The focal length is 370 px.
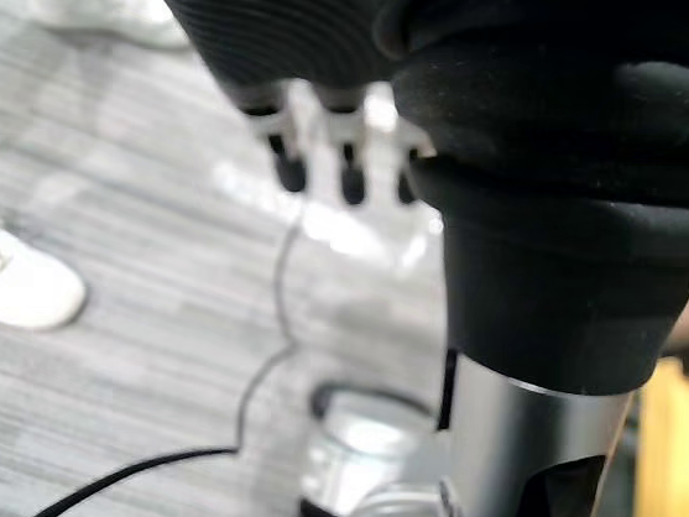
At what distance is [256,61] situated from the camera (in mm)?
85

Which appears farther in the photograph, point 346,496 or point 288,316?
point 288,316

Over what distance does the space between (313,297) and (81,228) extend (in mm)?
344

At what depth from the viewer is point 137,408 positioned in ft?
1.577

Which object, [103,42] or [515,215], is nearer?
[515,215]

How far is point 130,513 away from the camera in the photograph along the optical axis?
435mm

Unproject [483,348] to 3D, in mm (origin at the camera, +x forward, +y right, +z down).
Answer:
(75, 29, 19)

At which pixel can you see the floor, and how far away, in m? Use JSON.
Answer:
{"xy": [102, 219], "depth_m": 0.561}

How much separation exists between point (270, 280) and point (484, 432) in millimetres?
509

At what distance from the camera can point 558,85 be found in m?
0.061

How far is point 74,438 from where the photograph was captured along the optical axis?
1.500ft

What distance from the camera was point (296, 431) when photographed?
1.622 feet

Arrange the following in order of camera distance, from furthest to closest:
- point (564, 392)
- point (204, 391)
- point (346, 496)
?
point (204, 391), point (346, 496), point (564, 392)

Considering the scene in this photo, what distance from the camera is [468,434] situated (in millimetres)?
82

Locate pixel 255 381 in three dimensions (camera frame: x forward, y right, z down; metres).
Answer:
(0.513, -0.123, 0.171)

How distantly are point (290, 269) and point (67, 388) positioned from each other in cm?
32.0

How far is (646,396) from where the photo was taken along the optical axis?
17.49 inches

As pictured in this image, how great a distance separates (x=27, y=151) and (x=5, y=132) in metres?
0.043
